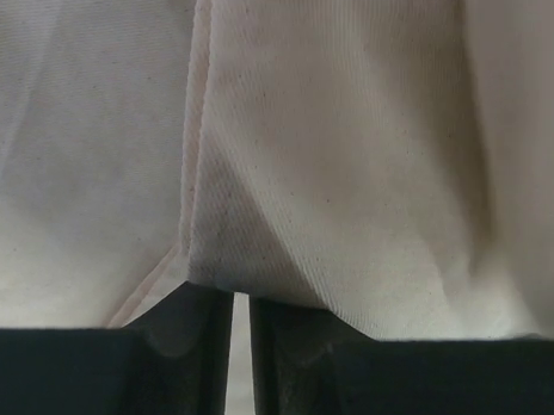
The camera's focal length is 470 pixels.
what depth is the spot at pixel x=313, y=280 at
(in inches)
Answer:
4.4
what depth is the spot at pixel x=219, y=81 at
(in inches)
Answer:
4.1
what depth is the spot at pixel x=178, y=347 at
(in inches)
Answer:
2.7
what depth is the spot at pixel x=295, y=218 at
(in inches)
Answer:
4.3
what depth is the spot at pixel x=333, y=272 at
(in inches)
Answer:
4.6
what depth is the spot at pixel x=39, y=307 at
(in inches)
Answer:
6.0
